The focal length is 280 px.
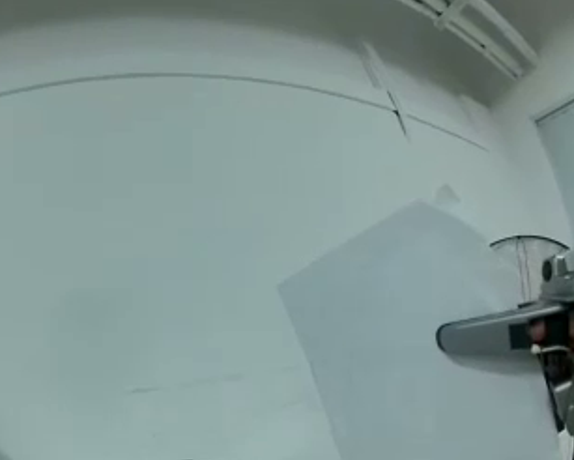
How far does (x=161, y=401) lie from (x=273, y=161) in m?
0.867

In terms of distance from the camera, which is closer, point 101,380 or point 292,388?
point 101,380

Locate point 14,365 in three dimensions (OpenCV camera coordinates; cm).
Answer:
(-72.0, 32.5, 46.0)

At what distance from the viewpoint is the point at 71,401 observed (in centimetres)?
49.7

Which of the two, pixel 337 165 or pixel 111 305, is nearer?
pixel 111 305

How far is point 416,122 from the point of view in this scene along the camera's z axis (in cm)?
155.0

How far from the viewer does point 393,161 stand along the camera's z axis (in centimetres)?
133.4

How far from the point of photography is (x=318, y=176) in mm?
1107

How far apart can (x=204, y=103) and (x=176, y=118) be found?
5.13 inches

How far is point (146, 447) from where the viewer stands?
1.754 ft

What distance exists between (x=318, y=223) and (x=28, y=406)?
3.552ft

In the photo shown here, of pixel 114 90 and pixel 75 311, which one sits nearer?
pixel 75 311

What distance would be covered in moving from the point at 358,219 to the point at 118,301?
87.5 centimetres

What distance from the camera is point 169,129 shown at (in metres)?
0.930

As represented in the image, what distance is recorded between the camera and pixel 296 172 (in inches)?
42.09

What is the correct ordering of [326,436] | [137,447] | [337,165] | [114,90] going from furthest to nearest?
[337,165] > [114,90] > [326,436] > [137,447]

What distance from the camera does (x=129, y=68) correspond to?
3.197ft

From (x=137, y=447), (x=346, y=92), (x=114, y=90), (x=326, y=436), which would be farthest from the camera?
(x=346, y=92)

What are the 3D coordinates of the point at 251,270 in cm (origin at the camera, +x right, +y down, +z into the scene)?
(-10.4, 11.9, 85.9)

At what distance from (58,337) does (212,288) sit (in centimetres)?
46.5

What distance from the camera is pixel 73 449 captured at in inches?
17.46

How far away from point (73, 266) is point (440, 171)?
5.397 feet

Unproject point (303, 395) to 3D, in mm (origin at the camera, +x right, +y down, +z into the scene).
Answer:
(77, 495, 787)
